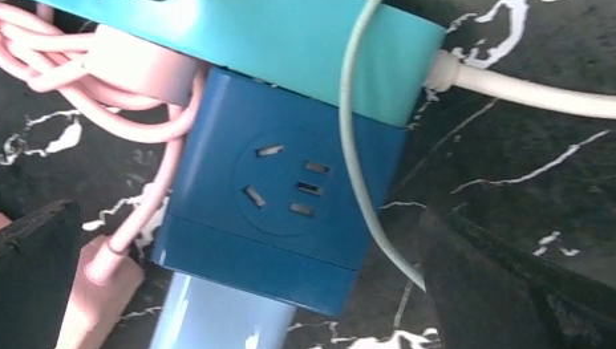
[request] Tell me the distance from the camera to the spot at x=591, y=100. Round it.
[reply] 19 centimetres.
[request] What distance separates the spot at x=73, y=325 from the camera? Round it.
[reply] 23 centimetres.
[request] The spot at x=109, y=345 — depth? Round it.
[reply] 30 centimetres.
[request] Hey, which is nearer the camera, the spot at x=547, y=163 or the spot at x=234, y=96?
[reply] The spot at x=234, y=96.
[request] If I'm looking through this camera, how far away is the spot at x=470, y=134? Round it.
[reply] 21 centimetres.
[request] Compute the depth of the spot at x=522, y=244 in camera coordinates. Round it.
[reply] 22 centimetres.
